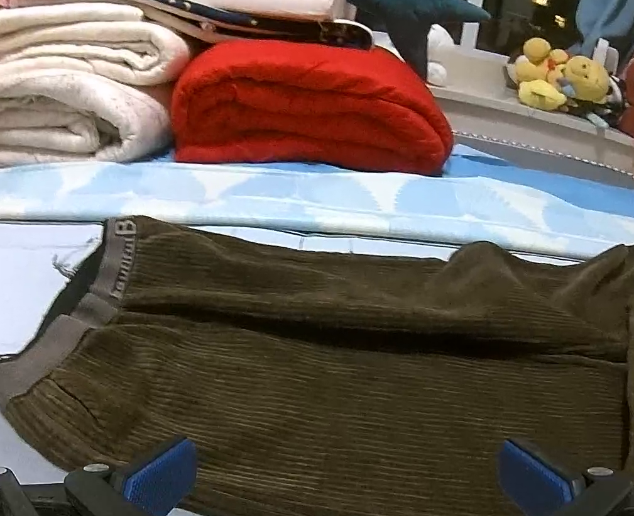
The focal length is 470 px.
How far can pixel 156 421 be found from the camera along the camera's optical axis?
0.339 metres

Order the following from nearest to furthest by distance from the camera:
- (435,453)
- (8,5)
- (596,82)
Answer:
(435,453) → (8,5) → (596,82)

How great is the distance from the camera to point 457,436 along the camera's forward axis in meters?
0.350

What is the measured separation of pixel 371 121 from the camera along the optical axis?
0.881m

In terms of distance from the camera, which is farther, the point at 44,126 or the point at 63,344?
the point at 44,126

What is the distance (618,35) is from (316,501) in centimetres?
217.5

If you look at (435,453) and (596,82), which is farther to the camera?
(596,82)

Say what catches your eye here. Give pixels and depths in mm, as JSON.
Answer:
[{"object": "red blanket", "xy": [310, 109], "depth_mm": 867}]

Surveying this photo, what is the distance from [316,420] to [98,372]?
195 mm

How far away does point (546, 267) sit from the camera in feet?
2.071

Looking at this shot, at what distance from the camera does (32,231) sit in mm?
645

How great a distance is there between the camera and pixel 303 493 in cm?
29.4

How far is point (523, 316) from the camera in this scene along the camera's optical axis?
0.453m

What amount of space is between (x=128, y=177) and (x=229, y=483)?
0.695 metres

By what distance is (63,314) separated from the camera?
0.403m

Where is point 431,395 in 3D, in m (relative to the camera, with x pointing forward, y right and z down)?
(0.391, 0.100, 0.120)

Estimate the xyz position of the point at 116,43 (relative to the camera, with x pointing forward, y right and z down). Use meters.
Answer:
(0.863, -0.427, -0.469)

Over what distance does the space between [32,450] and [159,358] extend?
0.469 feet
